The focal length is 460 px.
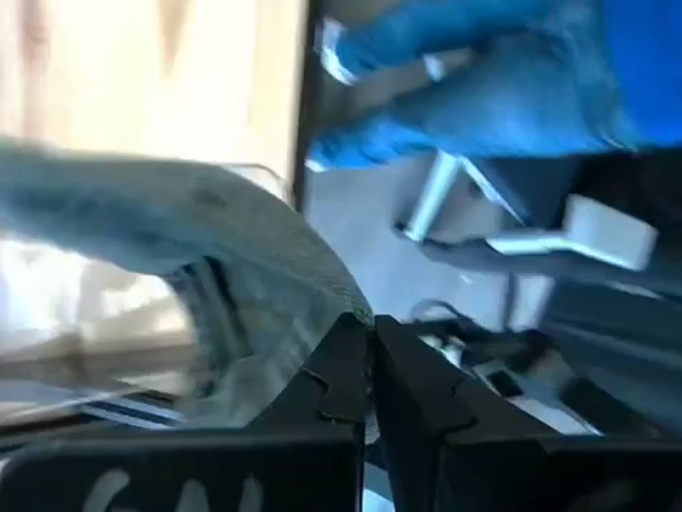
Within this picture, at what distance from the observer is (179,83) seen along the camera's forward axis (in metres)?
0.40

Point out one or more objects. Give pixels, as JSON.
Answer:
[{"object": "hat", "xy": [148, 214]}]

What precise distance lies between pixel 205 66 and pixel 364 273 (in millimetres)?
1228

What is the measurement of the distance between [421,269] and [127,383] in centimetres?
143.3

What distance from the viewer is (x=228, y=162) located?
43.4cm

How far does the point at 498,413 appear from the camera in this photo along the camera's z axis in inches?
2.50

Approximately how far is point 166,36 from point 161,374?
29.2 centimetres

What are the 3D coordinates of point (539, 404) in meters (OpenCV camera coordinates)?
(0.223, 0.167, 0.516)

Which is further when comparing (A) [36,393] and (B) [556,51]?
(B) [556,51]

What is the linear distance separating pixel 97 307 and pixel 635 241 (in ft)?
3.22

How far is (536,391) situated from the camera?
50.3 centimetres

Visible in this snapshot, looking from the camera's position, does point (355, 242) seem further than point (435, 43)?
Yes

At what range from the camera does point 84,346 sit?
0.39 m

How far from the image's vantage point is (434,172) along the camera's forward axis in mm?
1664

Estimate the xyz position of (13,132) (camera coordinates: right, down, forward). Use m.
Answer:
(-0.246, -0.092, 0.340)

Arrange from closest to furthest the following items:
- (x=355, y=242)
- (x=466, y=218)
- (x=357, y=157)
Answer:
(x=357, y=157) → (x=355, y=242) → (x=466, y=218)

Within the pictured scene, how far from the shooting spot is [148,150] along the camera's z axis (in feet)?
1.29

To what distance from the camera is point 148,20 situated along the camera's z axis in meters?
0.38
